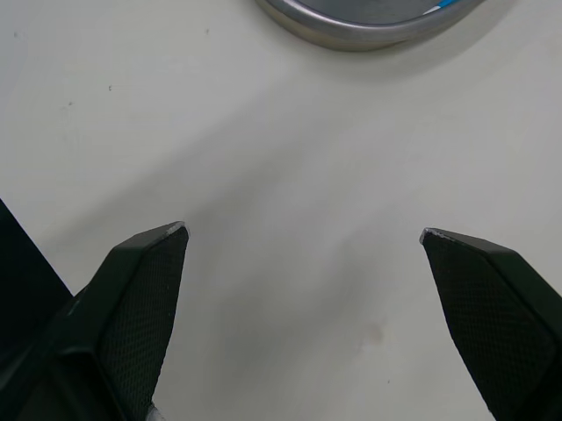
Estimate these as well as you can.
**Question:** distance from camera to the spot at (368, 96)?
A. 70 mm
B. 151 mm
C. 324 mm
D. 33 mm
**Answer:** B

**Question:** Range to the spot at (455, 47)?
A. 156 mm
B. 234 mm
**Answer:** A

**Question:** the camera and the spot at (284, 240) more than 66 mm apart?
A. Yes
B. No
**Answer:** A

